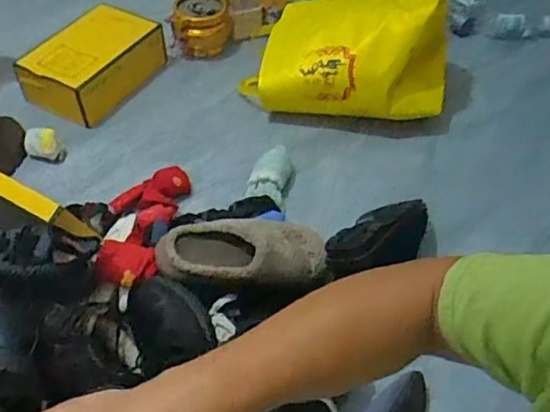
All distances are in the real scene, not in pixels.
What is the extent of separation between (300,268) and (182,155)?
0.379 meters

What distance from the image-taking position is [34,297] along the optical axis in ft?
2.664

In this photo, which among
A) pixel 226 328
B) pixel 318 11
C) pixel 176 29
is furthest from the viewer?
pixel 176 29

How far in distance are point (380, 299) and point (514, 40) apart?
125.1 centimetres

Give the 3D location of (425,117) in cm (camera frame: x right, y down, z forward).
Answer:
(31.6, -18.7, 119.3)

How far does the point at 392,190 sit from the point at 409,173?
5.1 cm

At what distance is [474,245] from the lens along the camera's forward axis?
3.552 ft

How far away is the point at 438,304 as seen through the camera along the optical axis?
1.221 ft

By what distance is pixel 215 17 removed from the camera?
132.4 cm

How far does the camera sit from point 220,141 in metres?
1.142

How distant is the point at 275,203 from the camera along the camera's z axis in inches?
41.08

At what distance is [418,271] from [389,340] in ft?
0.180

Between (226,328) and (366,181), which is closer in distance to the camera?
(226,328)

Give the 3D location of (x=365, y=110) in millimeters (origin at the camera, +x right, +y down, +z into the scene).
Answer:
(184, -195, 1158)

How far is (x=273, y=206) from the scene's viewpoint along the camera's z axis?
3.371ft

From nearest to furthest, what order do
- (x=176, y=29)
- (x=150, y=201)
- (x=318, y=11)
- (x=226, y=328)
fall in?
(x=226, y=328), (x=150, y=201), (x=318, y=11), (x=176, y=29)

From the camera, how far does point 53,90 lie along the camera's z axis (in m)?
1.194

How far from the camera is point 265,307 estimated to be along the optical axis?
89.2 cm

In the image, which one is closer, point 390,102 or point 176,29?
point 390,102

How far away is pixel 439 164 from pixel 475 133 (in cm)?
13.5

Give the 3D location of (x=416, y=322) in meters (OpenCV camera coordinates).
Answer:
(0.093, 0.076, 0.377)

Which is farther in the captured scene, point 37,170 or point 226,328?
point 37,170

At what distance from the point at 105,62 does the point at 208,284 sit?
2.050ft
